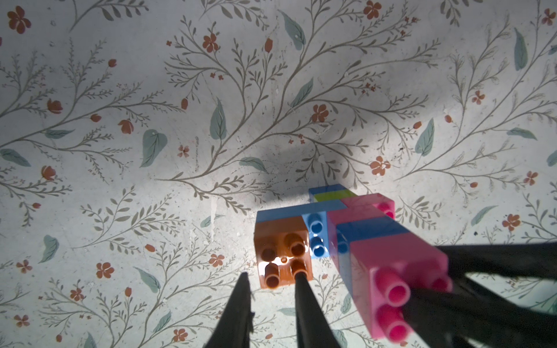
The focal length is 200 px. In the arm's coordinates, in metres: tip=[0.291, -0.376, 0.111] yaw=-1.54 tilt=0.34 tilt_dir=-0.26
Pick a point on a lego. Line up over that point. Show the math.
Lego: at (281, 237)
Where the gripper would land: (276, 265)
Gap right in the image ≈ 0.003 m
Gap up in the image ≈ 0.014 m
Image right, in the arm's axes = (cos(yaw), sin(yaw)) = (cos(-1.54), sin(-1.54)) = (0.031, -1.000)
Image up, in the arm's axes = (-sin(yaw), cos(yaw)) = (1.000, 0.031)
Move = gap right · image right + gap up · image up = 0.003 · (0.031, -1.000) + 0.014 · (1.000, 0.031) = (0.014, -0.003) m
Target = tip + move = (0.291, -0.376) + (0.014, -0.003) = (0.305, -0.379) m
Distance to move = √(0.014² + (-0.003)²) = 0.014 m
Lined up to begin with (within 0.02 m)? 0.014 < 0.02, so yes
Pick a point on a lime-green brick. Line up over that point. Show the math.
Lime-green brick: at (327, 196)
Where the gripper would land: (276, 265)
Gap right in the image ≈ 0.046 m
Gap up in the image ≈ 0.025 m
Image right, in the arm's axes = (cos(yaw), sin(yaw)) = (cos(-1.54), sin(-1.54)) = (0.031, -1.000)
Image up, in the arm's axes = (-sin(yaw), cos(yaw)) = (1.000, 0.031)
Move = gap right · image right + gap up · image up = 0.046 · (0.031, -1.000) + 0.025 · (1.000, 0.031) = (0.026, -0.045) m
Target = tip + move = (0.291, -0.376) + (0.026, -0.045) = (0.317, -0.421) m
Distance to move = √(0.026² + (-0.045)²) = 0.052 m
Lined up to begin with (within 0.02 m)? 0.052 ≥ 0.02, so no
